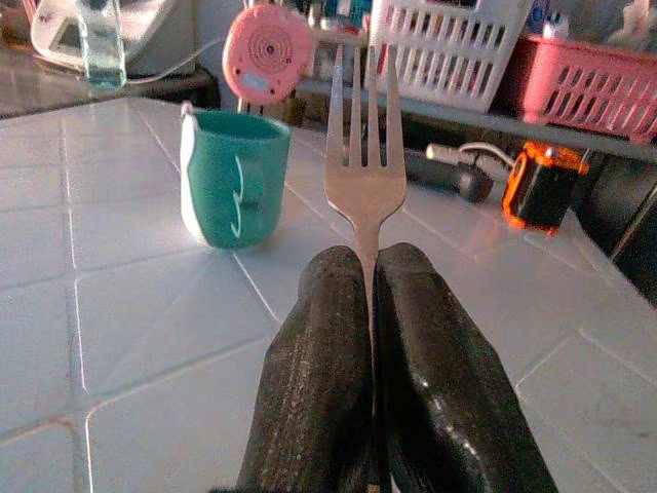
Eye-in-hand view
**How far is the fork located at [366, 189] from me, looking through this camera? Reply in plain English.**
It's 120 millimetres away.

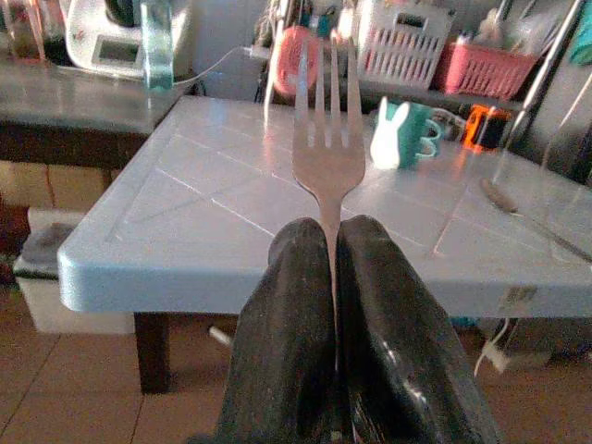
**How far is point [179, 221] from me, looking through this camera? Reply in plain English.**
It's 338 millimetres away.

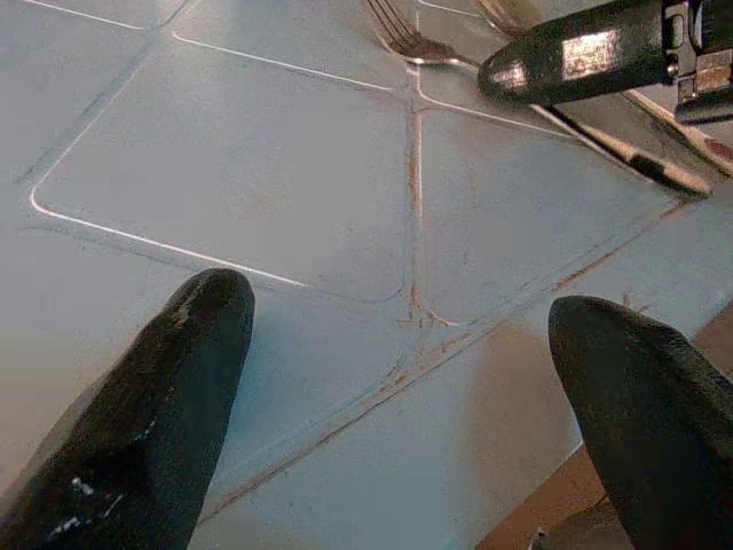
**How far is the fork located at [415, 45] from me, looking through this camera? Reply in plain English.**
It's 210 millimetres away.

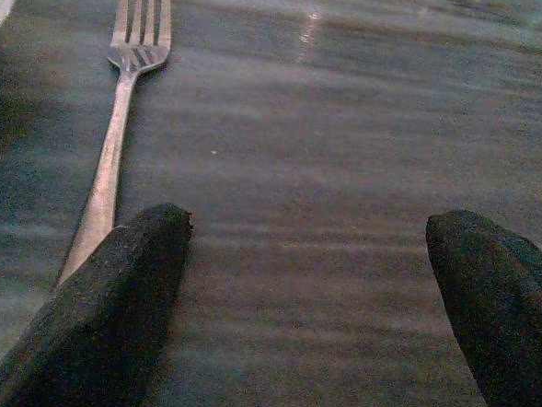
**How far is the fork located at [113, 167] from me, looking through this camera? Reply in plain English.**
It's 112 millimetres away.

